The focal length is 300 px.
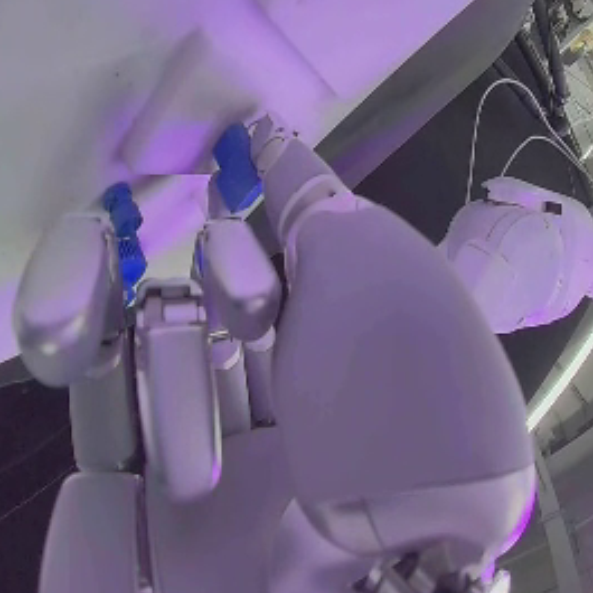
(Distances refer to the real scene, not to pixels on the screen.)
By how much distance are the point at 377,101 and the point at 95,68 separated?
23.4 cm

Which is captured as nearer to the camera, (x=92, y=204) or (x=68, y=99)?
(x=68, y=99)

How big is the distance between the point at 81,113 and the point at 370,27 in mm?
125

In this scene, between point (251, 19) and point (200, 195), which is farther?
point (200, 195)

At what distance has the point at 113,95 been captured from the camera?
73mm

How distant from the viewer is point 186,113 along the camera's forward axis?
0.095 metres

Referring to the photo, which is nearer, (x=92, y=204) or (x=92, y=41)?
(x=92, y=41)

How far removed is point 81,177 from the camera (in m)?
0.092

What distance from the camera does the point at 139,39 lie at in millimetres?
64

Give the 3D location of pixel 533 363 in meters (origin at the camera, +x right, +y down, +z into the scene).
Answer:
(1.040, 0.272, 1.093)

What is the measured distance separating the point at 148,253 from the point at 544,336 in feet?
4.932

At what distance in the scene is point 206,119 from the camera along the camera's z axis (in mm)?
106

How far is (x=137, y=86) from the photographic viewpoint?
77 millimetres

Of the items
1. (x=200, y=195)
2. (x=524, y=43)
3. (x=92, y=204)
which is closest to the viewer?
(x=92, y=204)

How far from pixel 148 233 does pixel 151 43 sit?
117 millimetres

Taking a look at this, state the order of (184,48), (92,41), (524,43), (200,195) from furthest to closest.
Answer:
(524,43) > (200,195) > (184,48) > (92,41)

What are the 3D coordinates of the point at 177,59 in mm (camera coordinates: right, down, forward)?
(-38, -58, 78)

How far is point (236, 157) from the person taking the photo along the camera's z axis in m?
0.116

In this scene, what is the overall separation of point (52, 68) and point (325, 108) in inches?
6.28

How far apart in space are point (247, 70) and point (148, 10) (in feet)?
0.157

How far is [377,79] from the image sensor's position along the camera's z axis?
0.185 meters

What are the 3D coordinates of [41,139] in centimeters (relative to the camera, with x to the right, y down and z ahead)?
(-7.6, -3.4, 6.5)

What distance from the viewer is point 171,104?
0.087 metres
